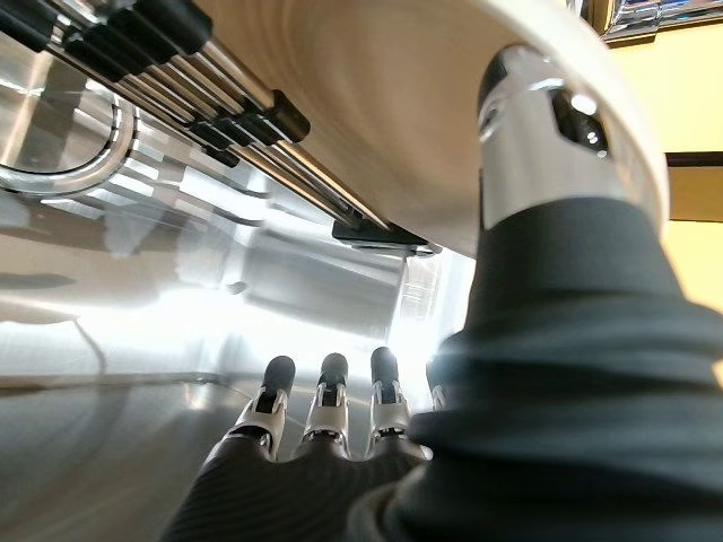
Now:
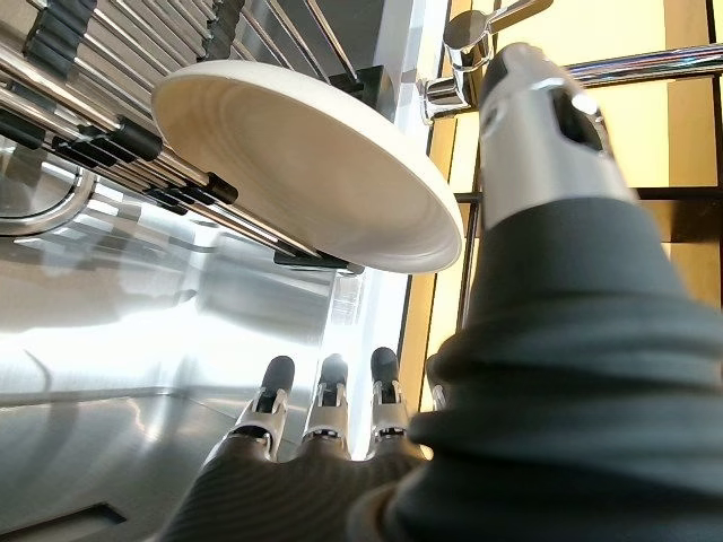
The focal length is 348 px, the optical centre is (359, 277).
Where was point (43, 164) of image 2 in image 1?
[76, 111]
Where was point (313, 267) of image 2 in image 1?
[381, 243]
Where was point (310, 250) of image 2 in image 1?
[381, 220]
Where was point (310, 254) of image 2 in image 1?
[380, 226]
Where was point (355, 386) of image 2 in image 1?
[423, 392]
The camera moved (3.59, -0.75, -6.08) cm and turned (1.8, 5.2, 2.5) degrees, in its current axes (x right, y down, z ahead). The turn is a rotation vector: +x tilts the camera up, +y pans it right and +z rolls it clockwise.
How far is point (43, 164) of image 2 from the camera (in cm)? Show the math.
In image 1: (76, 111)
Lens distortion: small
Without the rotation = (76, 111) rotated by (-1.8, -5.2, -2.5) degrees = (16, 125)
Parallax in y = 125 - 164 = -39 px
Pixels from centre = 125 - 277 = -152 px
Depth = (focal length * move down - pixels from centre * move ahead) / parallax = (348 * (-0.75) - (-152) * (-6.08)) / (-39) = (-261 - 924.16) / (-39) = -1185.16 / (-39) = 30.4 cm
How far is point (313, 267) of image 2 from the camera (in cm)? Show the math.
In image 1: (381, 243)
Lens distortion: small
Without the rotation = (381, 243) rotated by (-1.8, -5.2, -2.5) degrees = (348, 254)
Parallax in x = 348 - 313 = 35 px
Pixels from centre = 348 - 359 = -11 px
Depth = (focal length * move right - pixels from centre * move ahead) / parallax = (348 * 3.59 - (-11) * (-6.08)) / 35 = (1249.32 - 66.88) / 35 = 1182.44 / 35 = 33.8 cm
